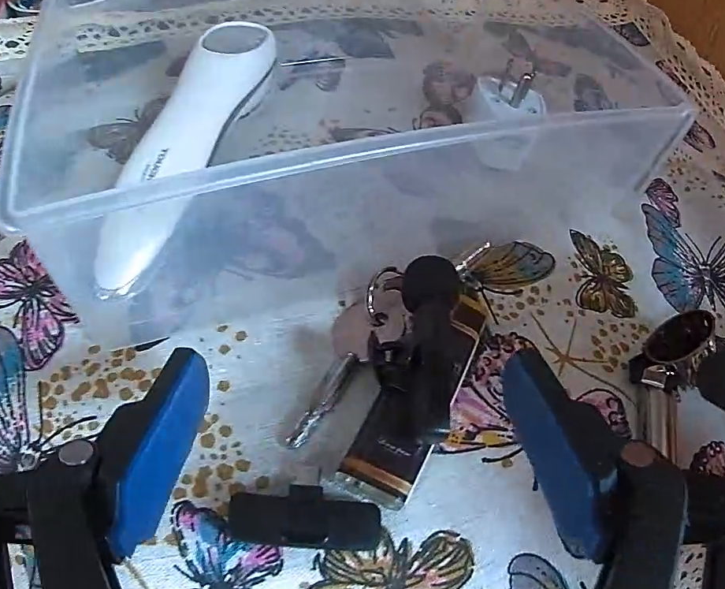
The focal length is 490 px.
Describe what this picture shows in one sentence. A gripper with blue pads is open over a butterfly-patterned tablecloth with a few small items on it, including a key and a dark-and-gold packet, beside a clear plastic bin that has a white handheld device and a plug in it.
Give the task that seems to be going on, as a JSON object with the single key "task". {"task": "picking up small items from the table, probably to put them in the clear plastic bin"}
From the viewpoint of this shot, is the point @ column 667, row 352 under 8.9 cm away? Return a boolean. False
I want to know how far the point @ column 427, row 344 is from the camera. Tell me briefly. Close to 14.7 cm.
Is the distance from the camera to point column 254, row 72 greater than the distance to the dark-and-gold packet @ column 411, row 415? Return a boolean. True
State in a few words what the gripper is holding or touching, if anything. Nothing; its jaws are open.
